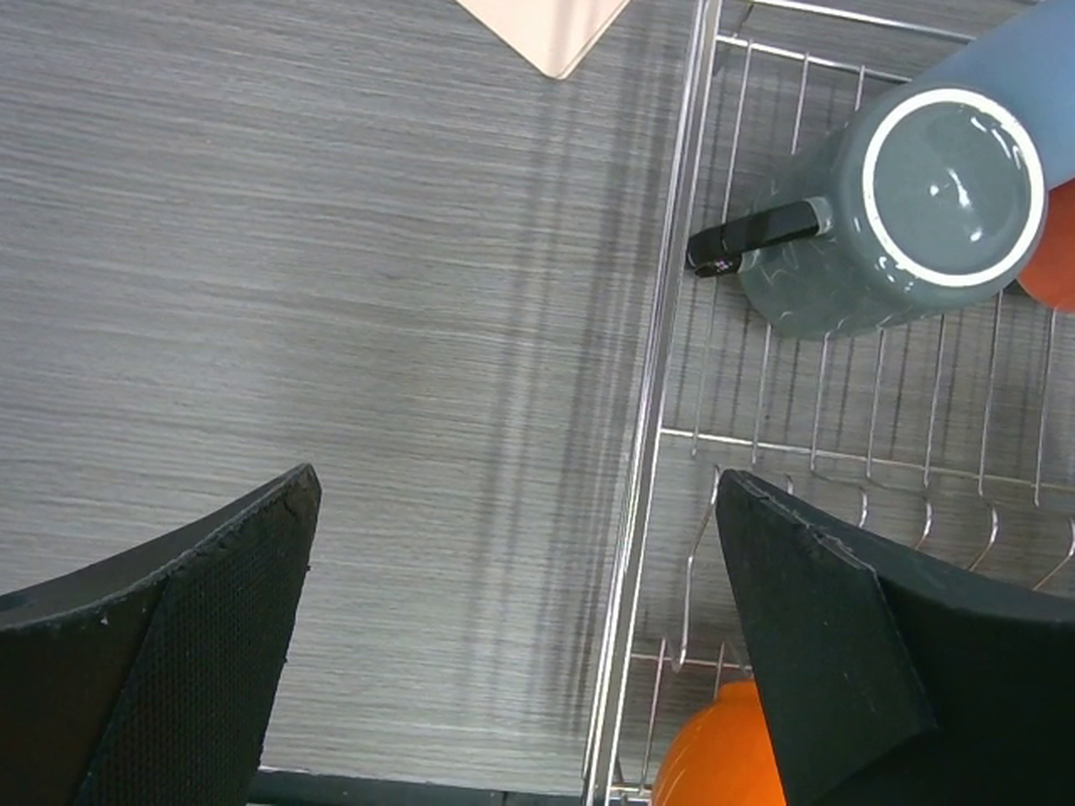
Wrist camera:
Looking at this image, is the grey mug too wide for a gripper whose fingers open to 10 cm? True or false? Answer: False.
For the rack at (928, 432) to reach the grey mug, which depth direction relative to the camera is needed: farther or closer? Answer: Closer.
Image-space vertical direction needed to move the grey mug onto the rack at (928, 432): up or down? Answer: Down.
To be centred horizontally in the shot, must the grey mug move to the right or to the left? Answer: Left.
